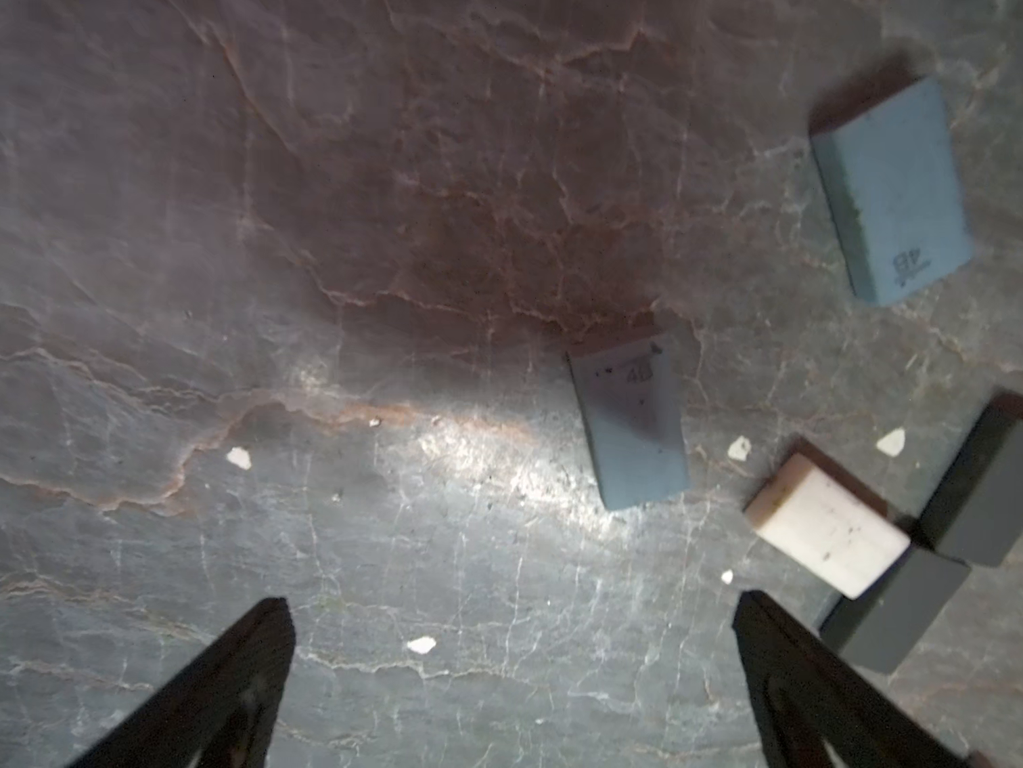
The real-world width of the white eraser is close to 2.5cm.
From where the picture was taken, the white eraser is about 13.4cm away.
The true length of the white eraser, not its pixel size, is 4.7cm.
